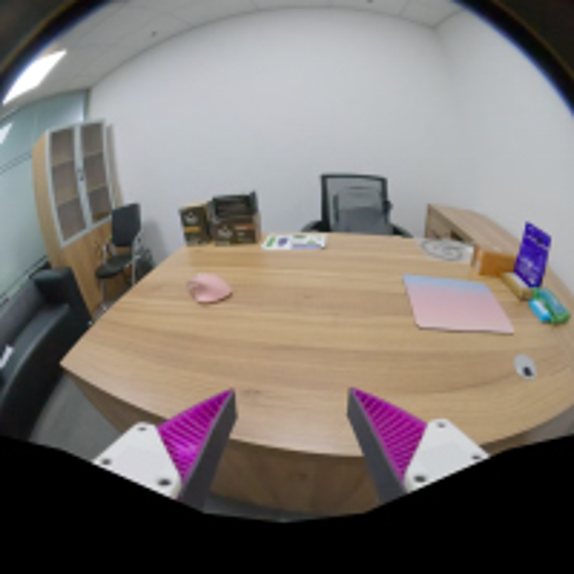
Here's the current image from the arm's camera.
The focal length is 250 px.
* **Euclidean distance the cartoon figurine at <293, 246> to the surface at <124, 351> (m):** can't see any cartoon figurine
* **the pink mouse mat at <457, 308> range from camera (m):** 0.445
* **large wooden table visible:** Y
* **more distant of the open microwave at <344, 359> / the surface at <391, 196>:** not in this picture
